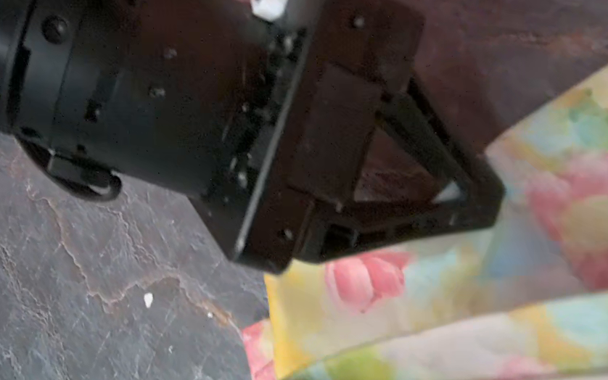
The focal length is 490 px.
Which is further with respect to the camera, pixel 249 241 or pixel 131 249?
pixel 131 249

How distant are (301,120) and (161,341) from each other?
16.5 centimetres

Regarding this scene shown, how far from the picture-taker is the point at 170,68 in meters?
0.114

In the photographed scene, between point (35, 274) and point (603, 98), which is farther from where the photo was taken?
point (35, 274)

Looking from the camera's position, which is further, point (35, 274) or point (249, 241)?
point (35, 274)

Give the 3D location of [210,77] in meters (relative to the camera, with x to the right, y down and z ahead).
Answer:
(-0.024, -0.026, 0.118)

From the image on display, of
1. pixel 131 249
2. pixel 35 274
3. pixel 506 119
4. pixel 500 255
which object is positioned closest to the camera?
pixel 500 255

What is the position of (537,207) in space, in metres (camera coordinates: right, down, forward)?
(0.075, 0.005, 0.174)

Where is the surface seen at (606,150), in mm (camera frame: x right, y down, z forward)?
(95, -13, 172)

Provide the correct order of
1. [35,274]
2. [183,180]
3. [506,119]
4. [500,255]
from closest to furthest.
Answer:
1. [183,180]
2. [500,255]
3. [506,119]
4. [35,274]

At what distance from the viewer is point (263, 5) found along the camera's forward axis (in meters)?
0.127

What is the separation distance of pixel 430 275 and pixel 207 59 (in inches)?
4.27

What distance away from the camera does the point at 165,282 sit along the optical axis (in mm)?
242

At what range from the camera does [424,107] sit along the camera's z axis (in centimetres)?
15.4

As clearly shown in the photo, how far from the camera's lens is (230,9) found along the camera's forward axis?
127 millimetres

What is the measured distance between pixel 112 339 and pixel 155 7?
183 mm

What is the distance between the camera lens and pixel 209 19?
121 millimetres

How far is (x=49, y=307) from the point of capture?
0.267 metres

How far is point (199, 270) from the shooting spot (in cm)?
23.6

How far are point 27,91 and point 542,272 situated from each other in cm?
15.8

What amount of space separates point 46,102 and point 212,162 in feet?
0.141

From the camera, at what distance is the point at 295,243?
0.112 m

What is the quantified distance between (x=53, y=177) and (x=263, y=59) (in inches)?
2.64
